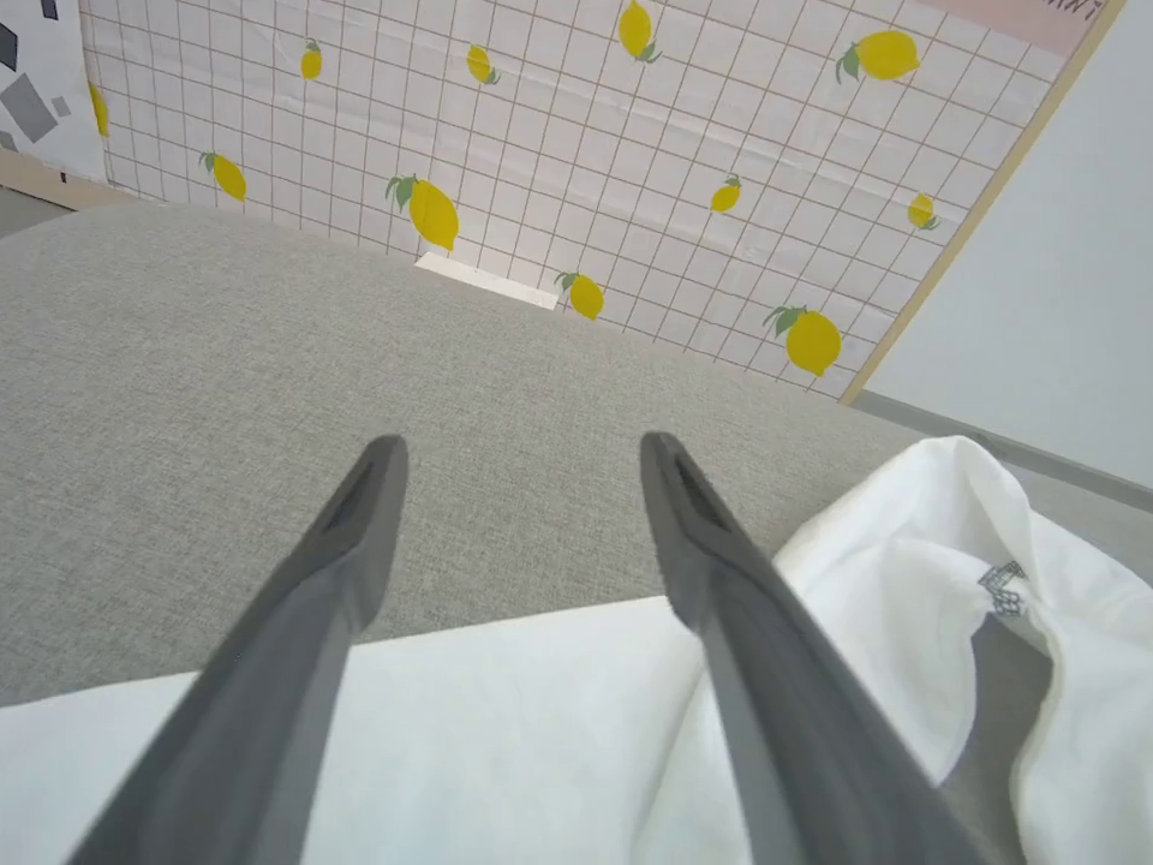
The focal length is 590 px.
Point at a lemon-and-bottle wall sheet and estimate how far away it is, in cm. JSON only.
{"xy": [708, 163], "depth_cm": 76.1}
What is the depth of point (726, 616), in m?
0.078
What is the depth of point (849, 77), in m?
0.673
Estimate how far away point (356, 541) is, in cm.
8.9
